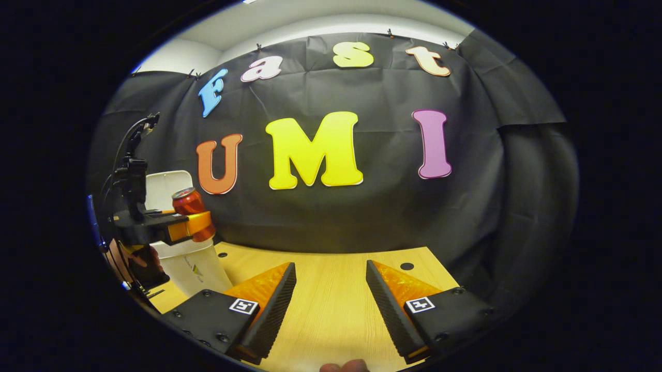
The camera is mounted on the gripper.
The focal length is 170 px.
sensor-to-black wall cloth at (x=361, y=216) distance: 0.648 m
camera depth of the point at (x=451, y=135): 0.531 m
true distance the point at (x=356, y=71) to the black wall cloth at (x=361, y=216): 0.747 m
Distance (the point at (x=225, y=157), the point at (x=445, y=159)): 0.967 m
distance from the point at (x=451, y=135) to the point at (x=409, y=261): 0.640 m
Distance (the point at (x=270, y=157), the point at (x=254, y=105)): 0.319 m
